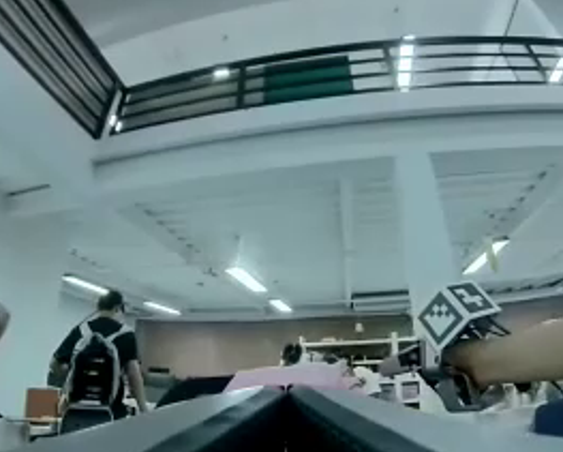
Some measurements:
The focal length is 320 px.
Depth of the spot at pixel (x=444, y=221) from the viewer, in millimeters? 1764 mm.
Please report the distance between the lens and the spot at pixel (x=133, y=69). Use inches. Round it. 218 in.
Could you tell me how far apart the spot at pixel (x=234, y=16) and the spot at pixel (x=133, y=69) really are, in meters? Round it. 2.25 m.
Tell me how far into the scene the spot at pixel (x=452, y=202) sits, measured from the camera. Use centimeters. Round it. 292 cm.
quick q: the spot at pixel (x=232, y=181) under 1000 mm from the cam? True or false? False.
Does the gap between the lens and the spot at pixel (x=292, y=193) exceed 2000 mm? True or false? True.
